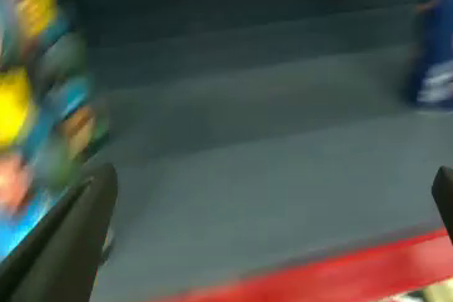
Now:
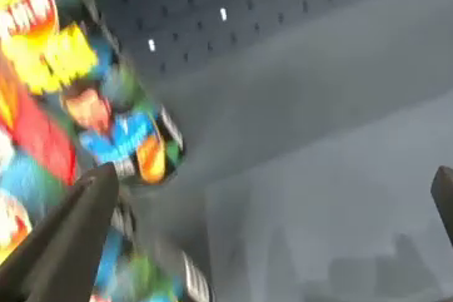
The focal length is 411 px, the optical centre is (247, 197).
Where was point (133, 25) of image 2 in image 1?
[82, 26]
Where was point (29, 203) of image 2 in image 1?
[5, 30]
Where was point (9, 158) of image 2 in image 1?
out of view
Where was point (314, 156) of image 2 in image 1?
[225, 148]
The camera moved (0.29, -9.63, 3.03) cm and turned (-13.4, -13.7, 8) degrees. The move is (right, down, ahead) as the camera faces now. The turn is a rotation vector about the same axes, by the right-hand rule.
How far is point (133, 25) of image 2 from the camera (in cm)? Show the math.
Match in image 1: (82, 26)
Lens distortion: small
With the camera's turn undone = (82, 26) rotated by (13.4, 13.7, -8) degrees = (145, -62)
Disparity in y = -62 - 25 = -87 px
Pixels from centre = -62 - 197 = -259 px
Depth = (focal length × move down - pixels from centre × move ahead) / disparity = (411 × (-9.63) - (-259) × 3.03) / (-87) = (-3957.93 - (-784.77)) / (-87) = -3173.16 / (-87) = 36.5 cm
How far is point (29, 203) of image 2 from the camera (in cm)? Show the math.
Match in image 1: (5, 30)
Lens distortion: small
With the camera's turn undone = (5, 30) rotated by (13.4, 13.7, -8) degrees = (77, -37)
Disparity in y = -37 - 203 = -240 px
Pixels from centre = -37 - 197 = -234 px
Depth = (focal length × move down - pixels from centre × move ahead) / disparity = (411 × (-9.63) - (-234) × 3.03) / (-240) = (-3957.93 - (-709.02)) / (-240) = -3248.91 / (-240) = 13.5 cm
